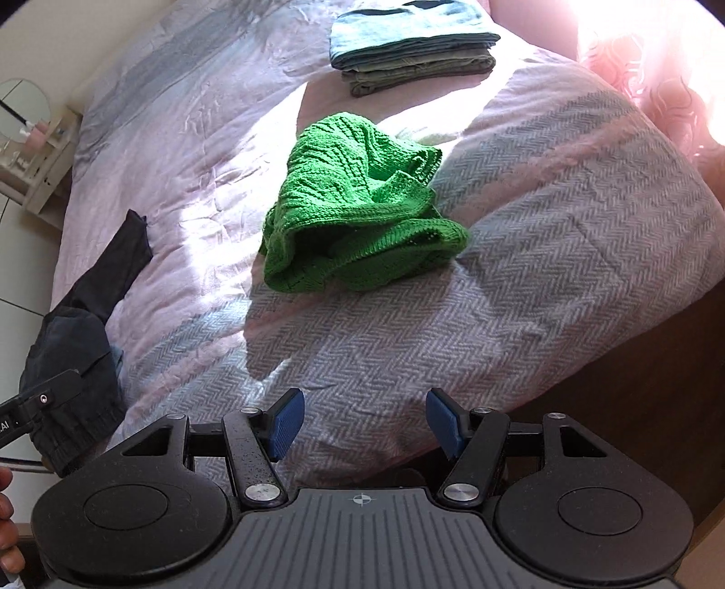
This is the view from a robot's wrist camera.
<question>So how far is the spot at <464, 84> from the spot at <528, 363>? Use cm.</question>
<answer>around 48.4 cm</answer>
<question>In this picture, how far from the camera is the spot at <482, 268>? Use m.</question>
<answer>around 0.374 m</answer>
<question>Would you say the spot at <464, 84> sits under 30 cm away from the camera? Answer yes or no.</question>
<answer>no</answer>
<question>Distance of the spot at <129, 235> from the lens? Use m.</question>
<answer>around 0.634 m</answer>
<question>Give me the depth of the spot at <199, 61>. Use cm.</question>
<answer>around 89.5 cm</answer>
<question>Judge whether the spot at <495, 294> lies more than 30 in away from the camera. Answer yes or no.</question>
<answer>no</answer>
